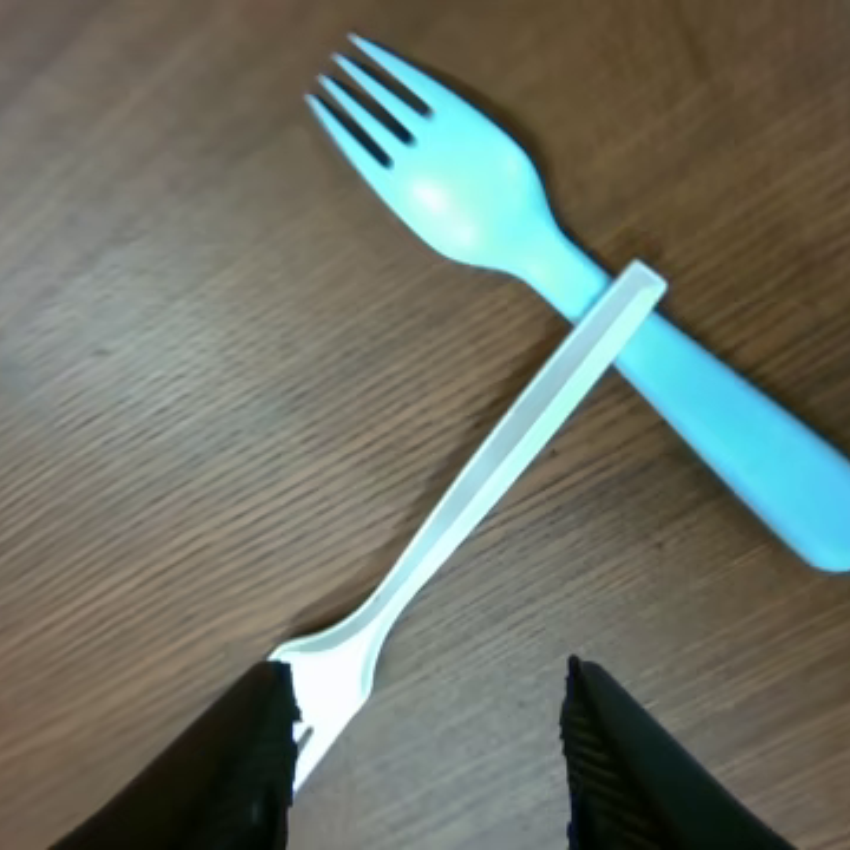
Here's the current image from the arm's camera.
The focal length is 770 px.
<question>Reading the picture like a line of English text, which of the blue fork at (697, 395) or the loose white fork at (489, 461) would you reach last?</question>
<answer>the blue fork</answer>
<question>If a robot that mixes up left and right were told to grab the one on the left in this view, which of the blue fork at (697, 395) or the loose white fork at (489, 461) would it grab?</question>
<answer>the blue fork</answer>
